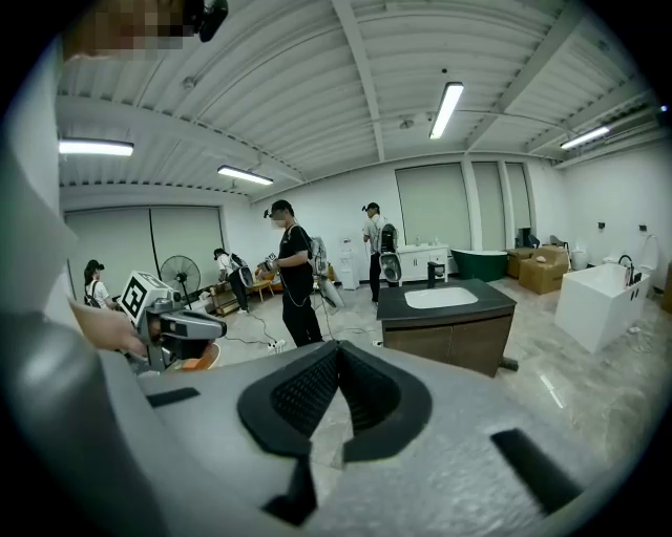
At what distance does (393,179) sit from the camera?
3.210 meters

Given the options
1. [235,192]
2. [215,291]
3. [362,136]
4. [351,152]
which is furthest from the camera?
[235,192]

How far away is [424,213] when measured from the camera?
3188mm

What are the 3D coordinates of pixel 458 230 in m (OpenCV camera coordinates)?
(2.716, -0.730, 3.008)

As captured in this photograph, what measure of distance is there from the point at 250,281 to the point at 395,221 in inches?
136.27

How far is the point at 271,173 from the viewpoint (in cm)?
328.7

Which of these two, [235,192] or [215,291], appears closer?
[215,291]

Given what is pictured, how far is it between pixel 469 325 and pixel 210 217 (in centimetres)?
513.5

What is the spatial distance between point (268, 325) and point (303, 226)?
2.604 meters

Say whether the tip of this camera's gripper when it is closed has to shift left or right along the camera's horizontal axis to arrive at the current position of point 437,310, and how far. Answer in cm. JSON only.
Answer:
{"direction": "right", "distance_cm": 55.5}

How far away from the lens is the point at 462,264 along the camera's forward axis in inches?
105.92

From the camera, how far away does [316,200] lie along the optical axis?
3.837 metres

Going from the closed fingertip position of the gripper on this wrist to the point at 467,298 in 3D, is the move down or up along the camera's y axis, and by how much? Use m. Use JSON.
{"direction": "down", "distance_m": 0.169}

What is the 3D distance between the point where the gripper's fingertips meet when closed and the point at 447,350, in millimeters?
1036

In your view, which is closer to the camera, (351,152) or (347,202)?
(351,152)

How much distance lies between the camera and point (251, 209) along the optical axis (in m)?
4.459

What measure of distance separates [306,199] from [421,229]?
2905 millimetres

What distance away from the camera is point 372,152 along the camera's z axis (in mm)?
2965

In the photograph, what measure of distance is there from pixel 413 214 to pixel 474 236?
1.462m

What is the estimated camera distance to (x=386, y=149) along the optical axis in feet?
9.303

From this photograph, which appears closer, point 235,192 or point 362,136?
point 362,136

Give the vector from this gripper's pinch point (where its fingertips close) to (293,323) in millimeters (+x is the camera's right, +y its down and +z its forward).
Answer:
(-372, 480, 1208)

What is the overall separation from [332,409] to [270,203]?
475.3cm

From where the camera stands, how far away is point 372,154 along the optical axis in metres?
3.048

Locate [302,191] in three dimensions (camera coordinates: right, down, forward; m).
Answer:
(-0.884, -1.870, 3.899)

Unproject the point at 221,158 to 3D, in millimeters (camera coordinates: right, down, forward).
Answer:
(-2040, -1836, 2131)

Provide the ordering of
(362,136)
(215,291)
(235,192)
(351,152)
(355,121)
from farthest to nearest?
1. (235,192)
2. (215,291)
3. (351,152)
4. (362,136)
5. (355,121)
